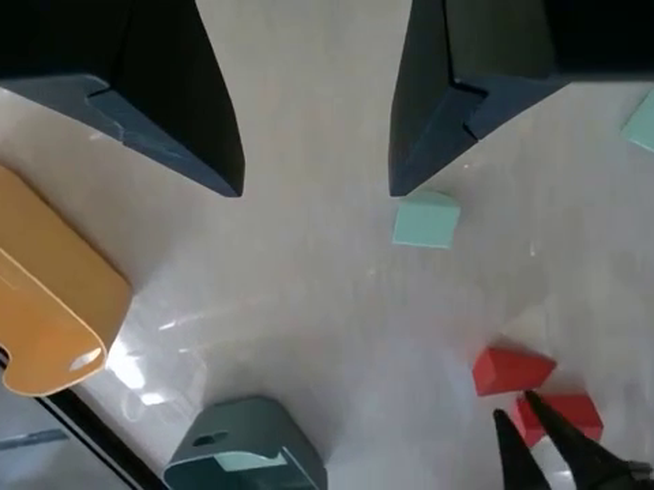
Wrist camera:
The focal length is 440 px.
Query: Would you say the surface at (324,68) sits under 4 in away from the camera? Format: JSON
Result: {"answer": false}
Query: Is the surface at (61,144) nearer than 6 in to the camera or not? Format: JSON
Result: {"answer": false}
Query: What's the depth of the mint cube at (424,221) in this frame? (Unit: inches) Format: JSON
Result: {"answer_in": 10.4}
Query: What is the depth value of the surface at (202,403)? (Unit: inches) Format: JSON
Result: {"answer_in": 15.6}
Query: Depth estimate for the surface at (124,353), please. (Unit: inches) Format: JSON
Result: {"answer_in": 14.6}
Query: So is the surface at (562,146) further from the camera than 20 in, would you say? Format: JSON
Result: {"answer": false}
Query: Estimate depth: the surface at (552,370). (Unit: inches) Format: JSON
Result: {"answer_in": 13.3}
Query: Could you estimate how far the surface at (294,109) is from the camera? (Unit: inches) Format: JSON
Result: {"answer_in": 10.1}
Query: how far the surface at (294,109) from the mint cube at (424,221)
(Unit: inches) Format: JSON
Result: {"answer_in": 3.9}
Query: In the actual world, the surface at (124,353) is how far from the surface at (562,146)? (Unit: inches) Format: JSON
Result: {"answer_in": 14.1}
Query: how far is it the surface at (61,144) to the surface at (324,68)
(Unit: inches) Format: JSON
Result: {"answer_in": 6.9}
